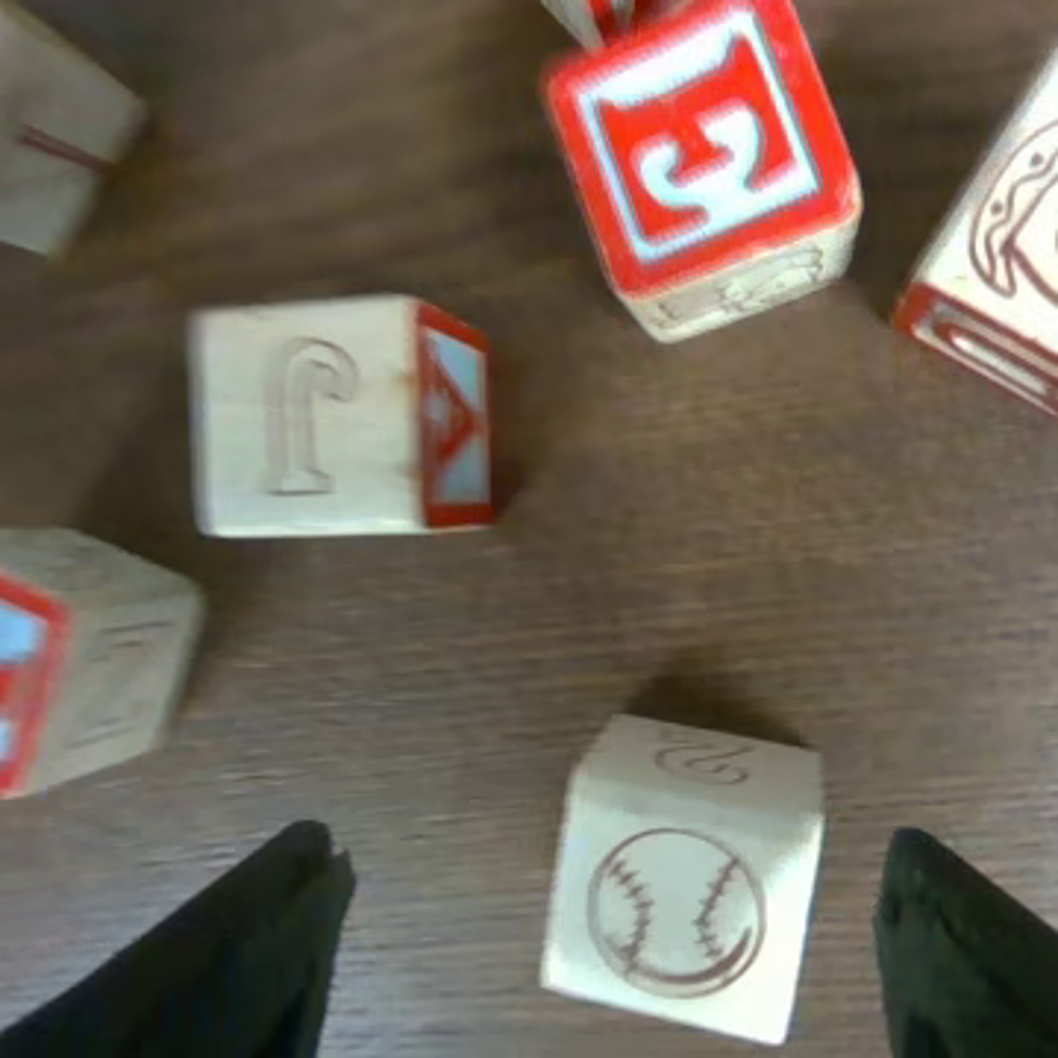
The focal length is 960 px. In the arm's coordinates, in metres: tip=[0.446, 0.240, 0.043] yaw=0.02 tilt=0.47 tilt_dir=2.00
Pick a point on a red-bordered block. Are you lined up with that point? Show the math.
Red-bordered block: pixel (692, 113)
Where the gripper would land: (636, 812)
Offset right in the image: about 0.007 m
Offset up in the image: about 0.084 m
Image right, in the arm's axes = (cos(yaw), sin(yaw)) = (cos(0.02), sin(0.02)) = (1.000, 0.020)
Image up, in the arm's axes = (-sin(yaw), cos(yaw)) = (-0.020, 1.000)
Move = offset right * image right + offset up * image up = 0.007 * (1.000, 0.020) + 0.084 * (-0.020, 1.000) = (0.005, 0.084) m
Goal = tip + move = (0.446, 0.240) + (0.005, 0.084) = (0.451, 0.324) m
Length of the move = sqrt(0.005^2 + 0.084^2) = 0.084 m
Lined up (within 0.02 m)? 0.084 >= 0.02, so no
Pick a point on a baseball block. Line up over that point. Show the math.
Baseball block: pixel (686, 871)
Where the gripper would land: (636, 812)
Offset right in the image: about 0.006 m
Offset up in the image: about -0.007 m
Image right, in the arm's axes = (cos(yaw), sin(yaw)) = (cos(0.02), sin(0.02)) = (1.000, 0.020)
Image up, in the arm's axes = (-sin(yaw), cos(yaw)) = (-0.020, 1.000)
Move = offset right * image right + offset up * image up = 0.006 * (1.000, 0.020) + (-0.007) * (-0.020, 1.000) = (0.006, -0.007) m
Goal = tip + move = (0.446, 0.240) + (0.006, -0.007) = (0.452, 0.233) m
Length of the move = sqrt(0.006^2 + (-0.007)^2) = 0.009 m
Lined up before moving (within 0.02 m)? 0.009 < 0.02, so yes
